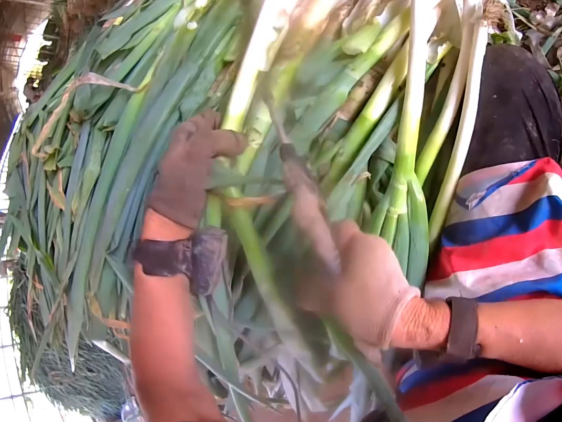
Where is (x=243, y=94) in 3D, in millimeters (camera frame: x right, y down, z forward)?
(-44, -129, 341)

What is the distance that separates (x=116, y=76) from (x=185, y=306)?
0.329m

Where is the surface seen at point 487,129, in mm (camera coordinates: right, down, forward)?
(233, -100, 308)

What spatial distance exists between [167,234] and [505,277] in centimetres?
35.4

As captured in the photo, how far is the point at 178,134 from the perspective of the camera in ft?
1.027

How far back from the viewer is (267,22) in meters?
0.339

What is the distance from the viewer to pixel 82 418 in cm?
222.1

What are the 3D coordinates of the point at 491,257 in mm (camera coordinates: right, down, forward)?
(229, 47, 295)

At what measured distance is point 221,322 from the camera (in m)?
0.390

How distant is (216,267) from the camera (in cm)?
32.7

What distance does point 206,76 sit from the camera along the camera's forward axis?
41.0cm

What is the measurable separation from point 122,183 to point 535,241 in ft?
1.639

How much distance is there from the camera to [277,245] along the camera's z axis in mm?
404

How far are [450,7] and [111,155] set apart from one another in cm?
50.7

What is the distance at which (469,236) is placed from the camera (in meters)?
0.317

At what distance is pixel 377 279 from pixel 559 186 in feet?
0.810

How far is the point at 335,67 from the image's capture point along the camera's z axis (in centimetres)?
37.7
